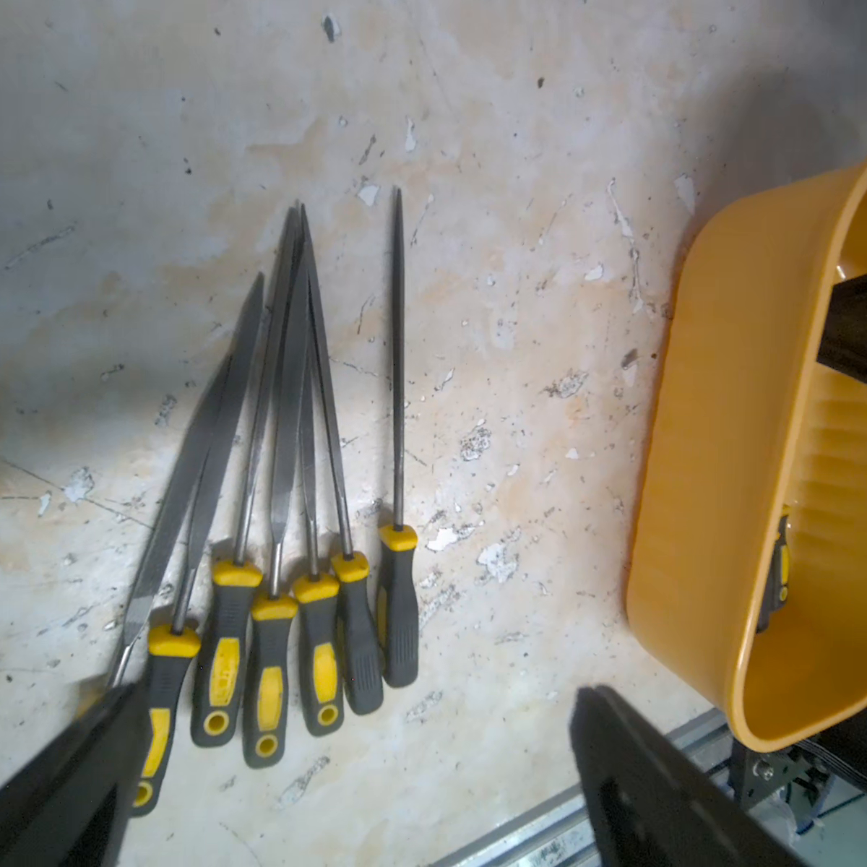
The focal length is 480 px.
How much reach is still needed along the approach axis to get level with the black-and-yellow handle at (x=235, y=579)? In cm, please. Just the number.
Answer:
6.4
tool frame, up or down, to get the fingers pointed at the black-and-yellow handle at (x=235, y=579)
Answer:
down
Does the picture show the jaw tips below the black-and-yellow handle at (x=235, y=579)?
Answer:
Yes.
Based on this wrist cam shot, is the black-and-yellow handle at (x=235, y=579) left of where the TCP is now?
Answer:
Yes.
